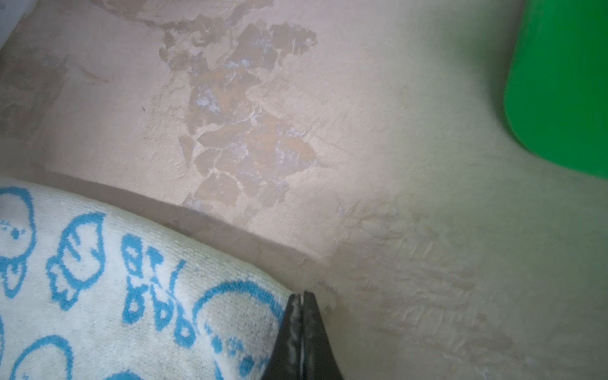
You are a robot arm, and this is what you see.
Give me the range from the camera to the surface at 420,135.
5.0 inches

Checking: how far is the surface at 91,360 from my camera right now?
4.8 inches

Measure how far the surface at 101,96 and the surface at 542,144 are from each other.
11.5 inches

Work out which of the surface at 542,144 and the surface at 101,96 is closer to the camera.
the surface at 542,144

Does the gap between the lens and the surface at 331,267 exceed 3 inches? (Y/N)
Y

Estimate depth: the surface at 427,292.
4.3 inches

